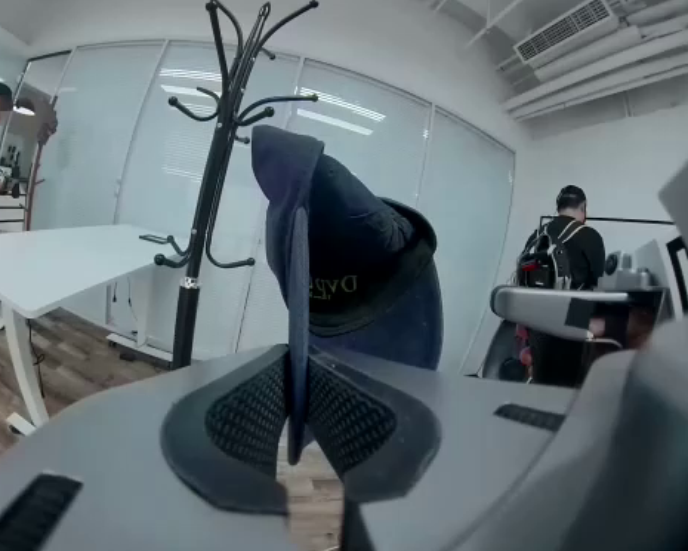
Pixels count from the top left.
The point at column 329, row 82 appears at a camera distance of 1.2 m.
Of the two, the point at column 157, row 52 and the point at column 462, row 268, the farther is the point at column 462, row 268.
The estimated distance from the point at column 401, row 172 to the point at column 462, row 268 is 1.0 m.
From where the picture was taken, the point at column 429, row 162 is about 1.5 m away.
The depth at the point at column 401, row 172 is 1.5 m.
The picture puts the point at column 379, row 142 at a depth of 1.4 m.
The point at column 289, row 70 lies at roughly 1.1 m from the camera.
